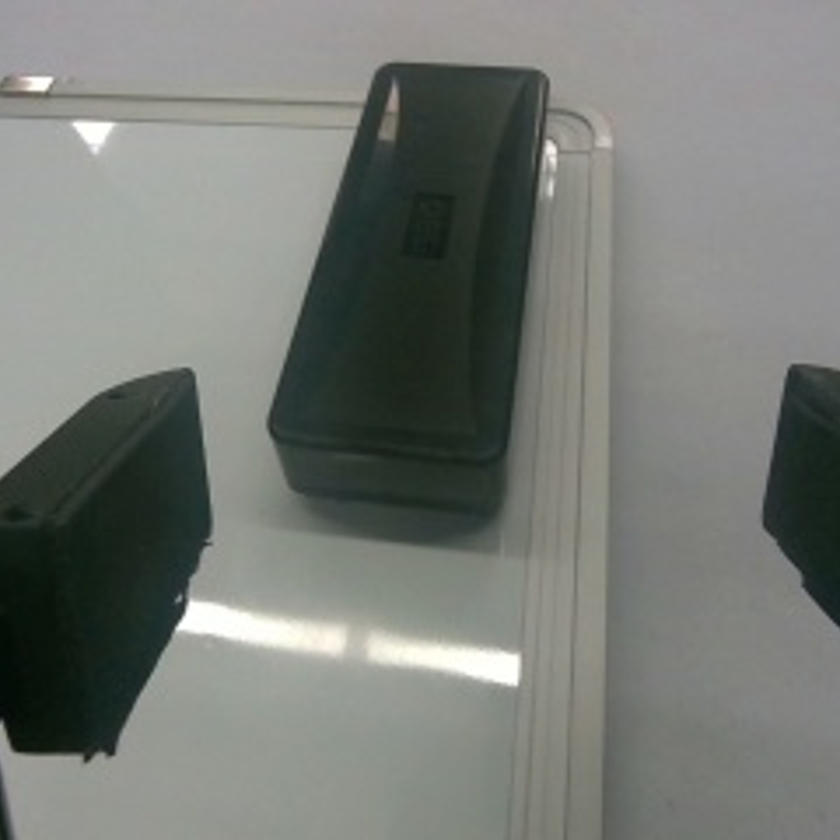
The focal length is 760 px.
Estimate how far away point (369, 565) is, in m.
0.17
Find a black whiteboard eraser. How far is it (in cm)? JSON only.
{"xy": [393, 393], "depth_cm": 16.3}
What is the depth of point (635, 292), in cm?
21.7
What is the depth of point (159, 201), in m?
0.24
